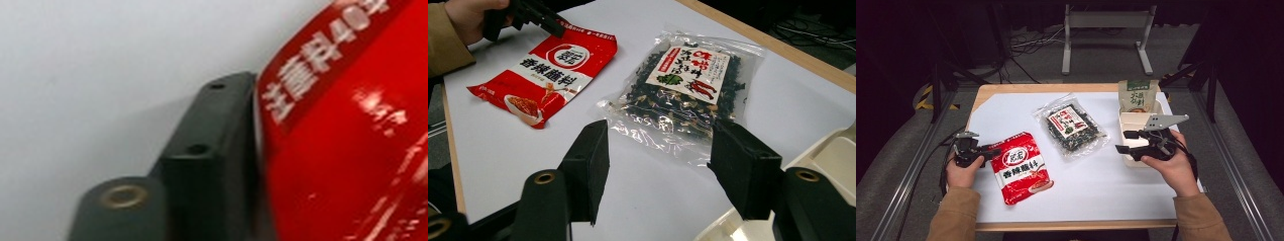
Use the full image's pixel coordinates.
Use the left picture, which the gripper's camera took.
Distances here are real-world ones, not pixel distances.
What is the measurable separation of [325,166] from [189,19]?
2.06 inches

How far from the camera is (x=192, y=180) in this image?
0.253 ft

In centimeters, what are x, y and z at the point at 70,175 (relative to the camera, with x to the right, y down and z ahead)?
(-2.8, 1.1, 10.9)

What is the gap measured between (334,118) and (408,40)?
0.030 m

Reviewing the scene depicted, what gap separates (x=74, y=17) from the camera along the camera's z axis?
0.412 ft

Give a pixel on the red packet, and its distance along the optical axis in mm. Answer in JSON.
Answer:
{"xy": [387, 136], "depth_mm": 106}

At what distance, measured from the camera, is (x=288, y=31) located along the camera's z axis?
129 millimetres

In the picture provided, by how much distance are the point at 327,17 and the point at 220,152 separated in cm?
4.9

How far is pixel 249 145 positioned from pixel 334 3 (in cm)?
4.1

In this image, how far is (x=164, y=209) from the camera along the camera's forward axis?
0.073 meters

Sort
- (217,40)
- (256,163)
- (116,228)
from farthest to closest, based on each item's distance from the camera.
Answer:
(217,40) > (256,163) > (116,228)

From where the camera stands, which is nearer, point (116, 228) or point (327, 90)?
point (116, 228)

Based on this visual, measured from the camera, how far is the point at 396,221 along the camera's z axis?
9.9 centimetres

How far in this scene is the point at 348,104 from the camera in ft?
0.346

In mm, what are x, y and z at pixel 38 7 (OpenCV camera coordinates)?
(-39, -26, 126)

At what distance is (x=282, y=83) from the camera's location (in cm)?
9.8

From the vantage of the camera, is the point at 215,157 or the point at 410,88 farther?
the point at 410,88

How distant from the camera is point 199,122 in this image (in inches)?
3.42
